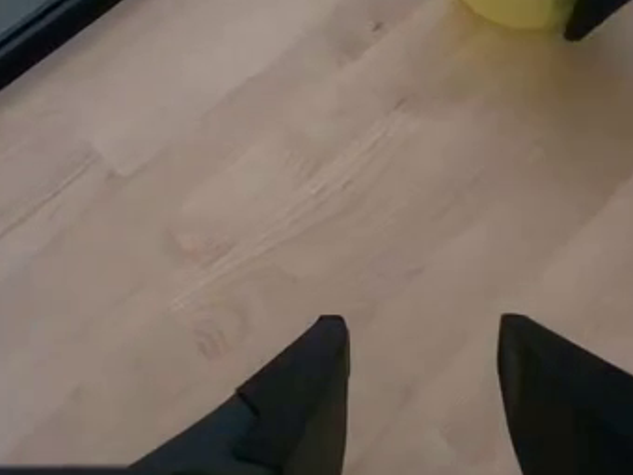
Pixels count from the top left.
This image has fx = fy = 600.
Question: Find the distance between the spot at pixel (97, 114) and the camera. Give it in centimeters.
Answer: 40.9 cm.

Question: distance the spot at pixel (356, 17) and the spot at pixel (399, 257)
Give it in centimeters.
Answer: 17.6 cm.

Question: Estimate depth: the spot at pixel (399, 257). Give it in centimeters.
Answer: 32.3 cm.

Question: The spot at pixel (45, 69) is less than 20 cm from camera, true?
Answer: No.

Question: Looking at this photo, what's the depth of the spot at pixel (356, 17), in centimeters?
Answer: 40.0 cm.

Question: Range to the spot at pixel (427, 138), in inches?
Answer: 13.8 in.

